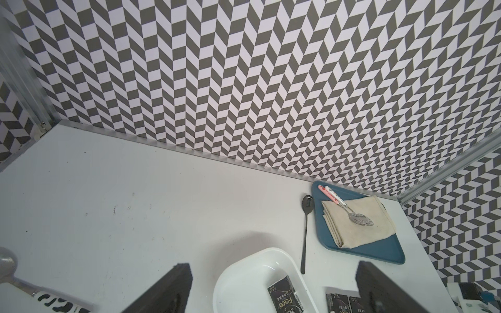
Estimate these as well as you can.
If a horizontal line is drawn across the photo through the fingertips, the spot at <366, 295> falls below it.
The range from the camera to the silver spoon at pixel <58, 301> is 254 mm.
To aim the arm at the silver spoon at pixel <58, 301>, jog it 299 mm left and 193 mm down.
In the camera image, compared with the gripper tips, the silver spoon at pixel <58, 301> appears lower.
